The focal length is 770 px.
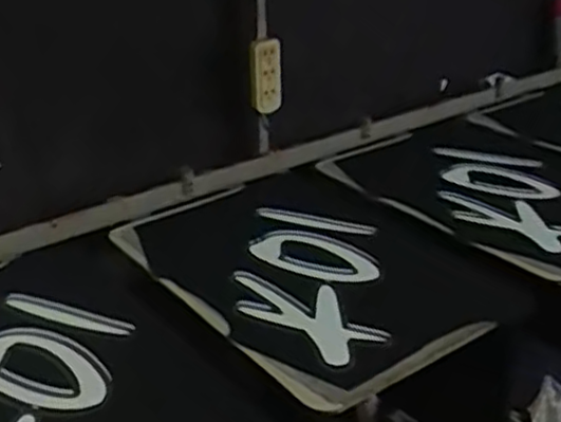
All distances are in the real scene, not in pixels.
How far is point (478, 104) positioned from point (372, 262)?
94.1 cm

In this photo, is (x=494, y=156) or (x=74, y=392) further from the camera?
(x=494, y=156)

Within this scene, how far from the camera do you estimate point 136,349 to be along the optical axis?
41.73 inches

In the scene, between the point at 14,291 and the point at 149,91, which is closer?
the point at 14,291

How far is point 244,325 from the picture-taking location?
3.436 feet

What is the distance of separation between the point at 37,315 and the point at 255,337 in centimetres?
31.7

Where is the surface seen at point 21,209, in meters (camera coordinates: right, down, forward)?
(-0.433, -0.001, 1.268)

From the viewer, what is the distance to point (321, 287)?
112.9 cm

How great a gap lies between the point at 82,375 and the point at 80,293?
193 millimetres

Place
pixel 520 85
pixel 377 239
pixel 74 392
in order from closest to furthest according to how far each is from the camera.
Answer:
pixel 74 392, pixel 377 239, pixel 520 85

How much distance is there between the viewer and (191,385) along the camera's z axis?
101.6 centimetres

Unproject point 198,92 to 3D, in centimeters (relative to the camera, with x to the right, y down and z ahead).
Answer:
(-15.9, -22.8, 147.4)

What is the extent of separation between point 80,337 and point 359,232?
48.0 cm

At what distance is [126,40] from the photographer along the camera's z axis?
1.497m

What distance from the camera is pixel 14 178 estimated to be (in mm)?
1265

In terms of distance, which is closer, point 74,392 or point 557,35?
point 74,392

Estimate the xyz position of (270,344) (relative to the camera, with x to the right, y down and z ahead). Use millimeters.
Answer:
(-13, 175, 1024)

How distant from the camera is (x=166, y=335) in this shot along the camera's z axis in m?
1.055

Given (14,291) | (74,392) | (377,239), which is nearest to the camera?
(74,392)

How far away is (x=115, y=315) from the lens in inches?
42.93

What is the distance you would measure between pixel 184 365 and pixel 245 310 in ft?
0.383

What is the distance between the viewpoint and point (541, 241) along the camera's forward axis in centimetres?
127.5

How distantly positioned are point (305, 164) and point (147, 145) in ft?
1.095
